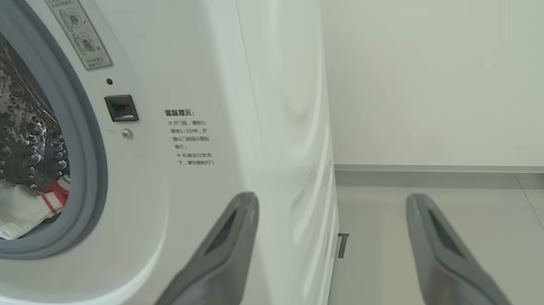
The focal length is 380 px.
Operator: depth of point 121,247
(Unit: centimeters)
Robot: 39
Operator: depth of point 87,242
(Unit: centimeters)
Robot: 40
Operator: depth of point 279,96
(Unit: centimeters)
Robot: 38
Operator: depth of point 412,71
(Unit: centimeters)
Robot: 81
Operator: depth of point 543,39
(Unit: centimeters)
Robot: 70
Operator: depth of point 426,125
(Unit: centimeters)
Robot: 86
